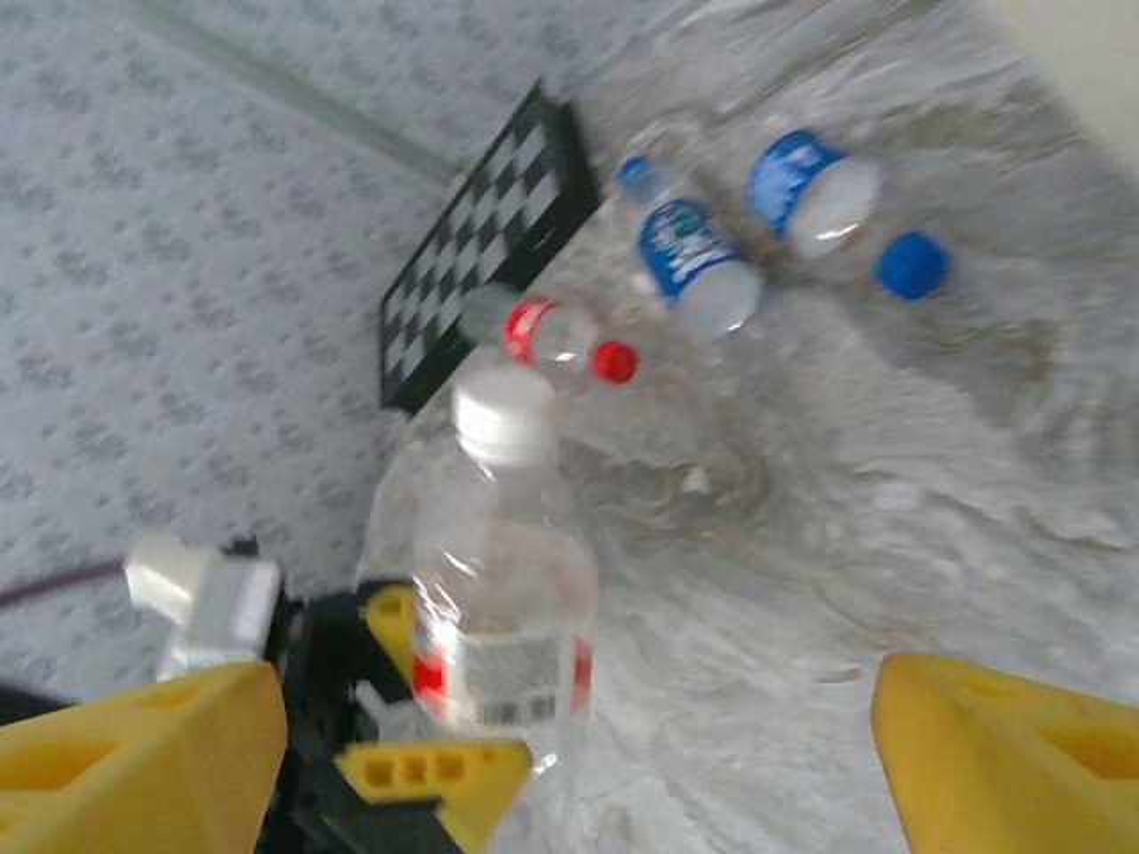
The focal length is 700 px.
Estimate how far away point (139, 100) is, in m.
0.76
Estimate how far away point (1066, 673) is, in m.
0.27
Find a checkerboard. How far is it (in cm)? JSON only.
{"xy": [527, 196], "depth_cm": 65.3}
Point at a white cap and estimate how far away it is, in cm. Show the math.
Location: (504, 408)
Endpoints: (452, 415), (554, 415)
Size in pixels = 554 - 452 = 102 px
True size ≈ 3.0 cm
Distance from the camera = focal length · true size / size in pixels = 700 · 3.0 / 102 = 20.6 cm
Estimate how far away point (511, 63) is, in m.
0.75
